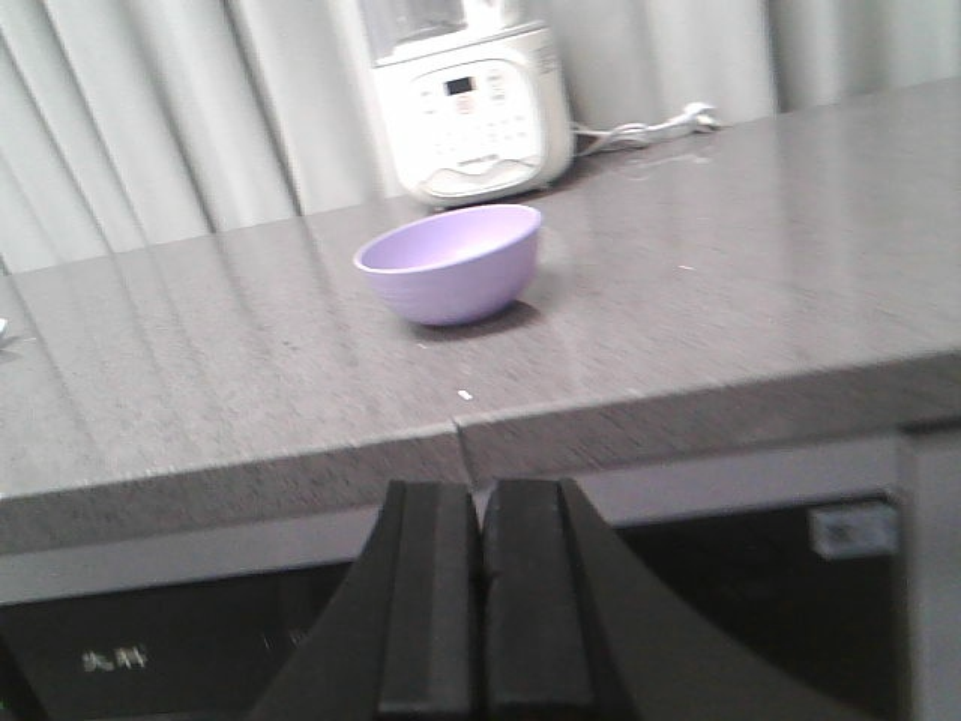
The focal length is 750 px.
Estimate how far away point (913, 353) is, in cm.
35.9
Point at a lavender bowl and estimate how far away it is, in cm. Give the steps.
Position in the image: (448, 269)
Edge pixels: (371, 284), (536, 251)
Size in pixels = sqrt((536 - 371)**2 + (284 - 251)**2) = 168 px
Real size ~ 11.1 cm
Distance from the camera = focal length * real size / size in pixels = 750 * 11.1 / 168 = 49.6 cm
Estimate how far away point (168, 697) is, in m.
0.519
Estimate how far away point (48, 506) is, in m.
0.443
